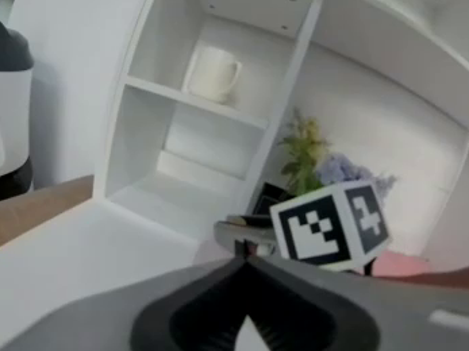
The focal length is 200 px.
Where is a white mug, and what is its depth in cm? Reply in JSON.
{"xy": [215, 73], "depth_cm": 34.6}
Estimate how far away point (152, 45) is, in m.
0.341
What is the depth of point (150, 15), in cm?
29.7
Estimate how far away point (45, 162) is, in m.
0.671
